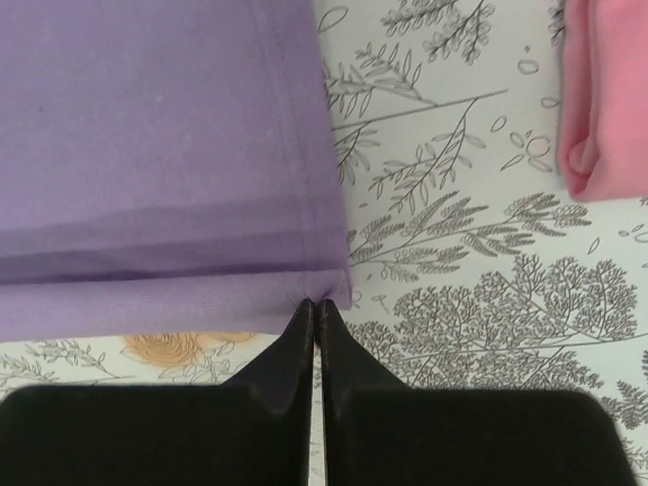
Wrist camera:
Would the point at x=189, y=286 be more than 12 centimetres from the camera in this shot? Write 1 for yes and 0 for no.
1
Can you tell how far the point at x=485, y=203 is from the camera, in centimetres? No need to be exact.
Estimated at 18 centimetres.
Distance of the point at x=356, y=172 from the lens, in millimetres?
Looks like 175 millimetres.
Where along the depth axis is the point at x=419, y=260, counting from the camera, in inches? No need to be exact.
Around 8 inches.
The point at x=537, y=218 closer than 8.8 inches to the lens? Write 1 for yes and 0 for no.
1
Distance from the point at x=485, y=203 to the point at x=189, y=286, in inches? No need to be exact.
Straight line: 5 inches.
